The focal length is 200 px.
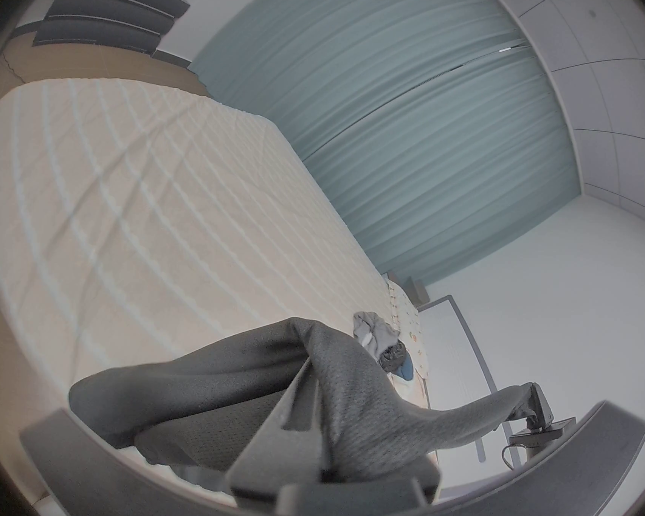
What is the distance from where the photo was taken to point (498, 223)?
56.24 inches

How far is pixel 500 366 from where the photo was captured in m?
0.829

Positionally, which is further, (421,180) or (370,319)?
(421,180)

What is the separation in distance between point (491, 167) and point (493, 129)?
1.093ft

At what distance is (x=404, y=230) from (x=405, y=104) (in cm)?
104.4

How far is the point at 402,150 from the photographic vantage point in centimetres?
134.0

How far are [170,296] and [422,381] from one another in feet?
4.779

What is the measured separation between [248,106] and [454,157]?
1776mm

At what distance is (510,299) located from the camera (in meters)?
1.099

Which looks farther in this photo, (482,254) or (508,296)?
(482,254)

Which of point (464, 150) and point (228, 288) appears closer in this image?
point (228, 288)

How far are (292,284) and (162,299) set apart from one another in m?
0.344

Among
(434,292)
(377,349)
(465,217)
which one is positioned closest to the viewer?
(377,349)

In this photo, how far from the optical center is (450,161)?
50.78 inches

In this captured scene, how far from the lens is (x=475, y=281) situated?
4.910ft

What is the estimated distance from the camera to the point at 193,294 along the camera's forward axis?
0.303 meters

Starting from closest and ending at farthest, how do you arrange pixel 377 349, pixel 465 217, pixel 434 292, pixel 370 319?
pixel 377 349 < pixel 370 319 < pixel 465 217 < pixel 434 292

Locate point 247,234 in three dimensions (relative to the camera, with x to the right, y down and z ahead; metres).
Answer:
(-0.196, -0.061, 0.495)

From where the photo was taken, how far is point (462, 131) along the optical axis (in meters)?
1.158

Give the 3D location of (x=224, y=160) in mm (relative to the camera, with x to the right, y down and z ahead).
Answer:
(-311, -301, 538)

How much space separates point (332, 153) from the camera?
1450 millimetres

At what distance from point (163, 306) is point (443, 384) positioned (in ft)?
4.841

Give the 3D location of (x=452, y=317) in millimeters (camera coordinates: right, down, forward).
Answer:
(1051, 492, 1354)
